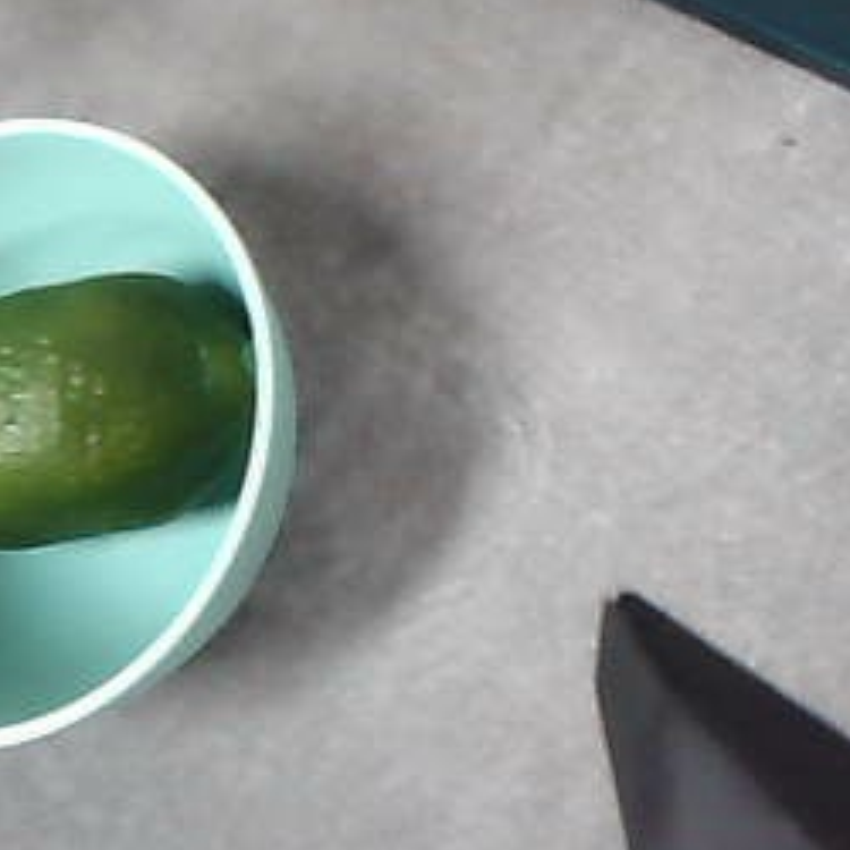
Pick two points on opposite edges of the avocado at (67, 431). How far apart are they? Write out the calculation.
Actual size ≈ 5.0 cm
Edges: (42, 285), (85, 537)
Size in pixels = √((85 − 42)² + (537 − 285)²) = 256 px
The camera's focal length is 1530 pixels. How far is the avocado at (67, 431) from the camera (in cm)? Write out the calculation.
Depth = focal length × actual size ÷ size in pixels = 1530 × 5.0 ÷ 256 = 29.9 cm
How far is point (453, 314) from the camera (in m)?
0.318
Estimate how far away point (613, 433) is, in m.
0.298
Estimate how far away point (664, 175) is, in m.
0.309
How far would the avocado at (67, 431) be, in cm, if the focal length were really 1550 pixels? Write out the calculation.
Depth = focal length × actual size ÷ size in pixels = 1550 × 5.0 ÷ 256 = 30.3 cm
